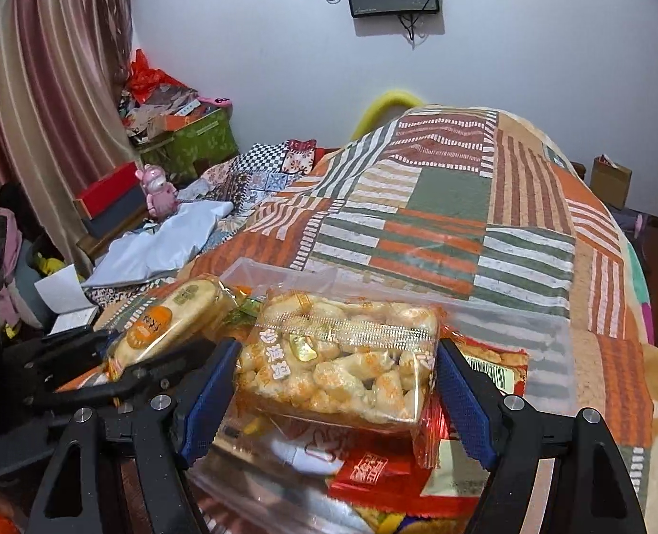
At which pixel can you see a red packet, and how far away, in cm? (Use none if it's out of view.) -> (378, 472), 9.5 centimeters
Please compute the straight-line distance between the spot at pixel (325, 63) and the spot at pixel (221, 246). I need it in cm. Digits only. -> 128.9
